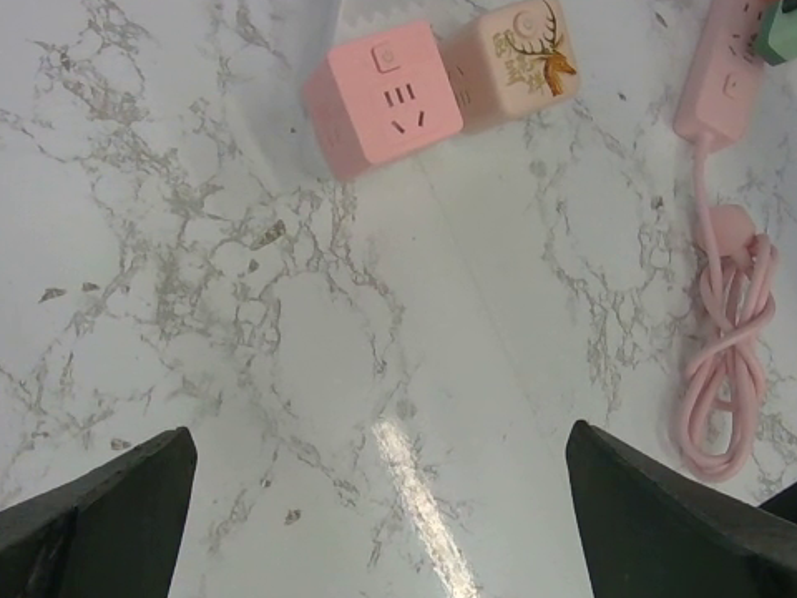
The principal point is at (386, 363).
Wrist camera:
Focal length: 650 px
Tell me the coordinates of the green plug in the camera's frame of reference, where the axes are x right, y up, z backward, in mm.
[275, 221, -435]

